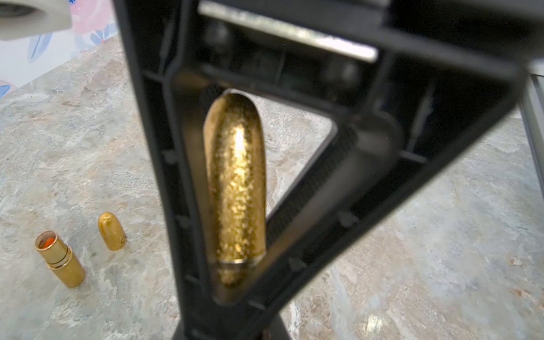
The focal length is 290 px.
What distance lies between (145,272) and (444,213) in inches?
12.01

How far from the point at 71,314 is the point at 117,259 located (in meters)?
0.052

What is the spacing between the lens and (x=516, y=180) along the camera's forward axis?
1.242ft

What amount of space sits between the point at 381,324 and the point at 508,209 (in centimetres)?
19.9

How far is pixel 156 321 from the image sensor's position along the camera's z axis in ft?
0.780

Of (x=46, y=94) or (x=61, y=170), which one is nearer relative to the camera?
(x=61, y=170)

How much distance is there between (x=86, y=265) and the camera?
0.258 m

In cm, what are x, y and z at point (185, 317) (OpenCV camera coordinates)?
(-2.1, 3.3, 7.2)

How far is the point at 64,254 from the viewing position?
8.61 inches

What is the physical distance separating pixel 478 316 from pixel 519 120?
0.305m

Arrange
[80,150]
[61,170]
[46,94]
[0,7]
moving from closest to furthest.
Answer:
[0,7], [61,170], [80,150], [46,94]

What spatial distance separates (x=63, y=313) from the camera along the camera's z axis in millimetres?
231

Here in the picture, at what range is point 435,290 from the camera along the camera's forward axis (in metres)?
0.284

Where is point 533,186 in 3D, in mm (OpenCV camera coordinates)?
(288, 15, 374)

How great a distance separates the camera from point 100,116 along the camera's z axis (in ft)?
1.276

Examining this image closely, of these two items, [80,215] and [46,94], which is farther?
[46,94]

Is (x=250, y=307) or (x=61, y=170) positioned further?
(x=61, y=170)

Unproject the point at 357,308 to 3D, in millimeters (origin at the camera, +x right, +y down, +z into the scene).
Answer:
(68, 107, 266)

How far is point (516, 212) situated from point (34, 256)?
48.7 centimetres

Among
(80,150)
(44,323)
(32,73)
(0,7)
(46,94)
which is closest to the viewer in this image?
(0,7)

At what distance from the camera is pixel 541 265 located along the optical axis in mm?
311

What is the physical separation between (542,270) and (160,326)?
33.9 centimetres

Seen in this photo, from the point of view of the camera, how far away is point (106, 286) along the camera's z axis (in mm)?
249
